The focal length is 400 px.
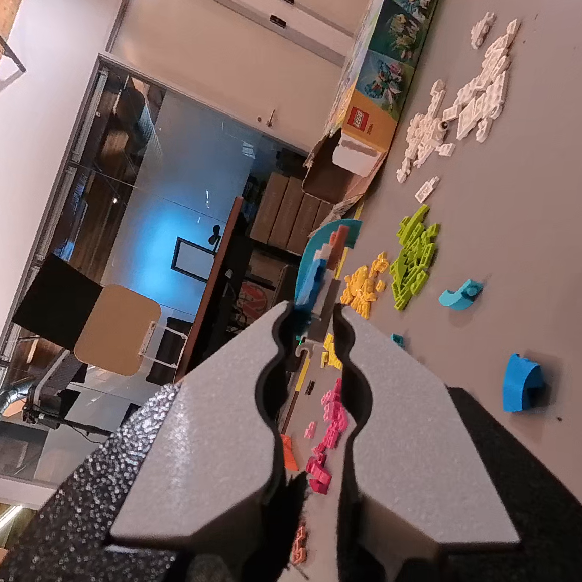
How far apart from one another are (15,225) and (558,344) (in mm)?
4272

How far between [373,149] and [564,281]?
353 mm

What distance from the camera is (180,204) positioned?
4.003 meters

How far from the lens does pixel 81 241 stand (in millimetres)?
3826

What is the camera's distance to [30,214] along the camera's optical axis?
3670 mm

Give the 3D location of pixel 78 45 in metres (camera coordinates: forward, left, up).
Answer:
(3.876, 1.783, 2.007)

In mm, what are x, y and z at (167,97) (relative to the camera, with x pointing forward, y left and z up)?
(4054, 1104, 1694)

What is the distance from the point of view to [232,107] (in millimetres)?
4151

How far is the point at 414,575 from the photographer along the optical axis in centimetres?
5.2

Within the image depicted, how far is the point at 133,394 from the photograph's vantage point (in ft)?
12.228

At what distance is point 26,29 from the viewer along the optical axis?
379.9 centimetres

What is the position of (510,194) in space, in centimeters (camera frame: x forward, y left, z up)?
(21.5, -11.5, 4.7)

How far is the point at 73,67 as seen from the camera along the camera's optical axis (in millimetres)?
3853

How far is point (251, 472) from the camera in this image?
0.070 metres
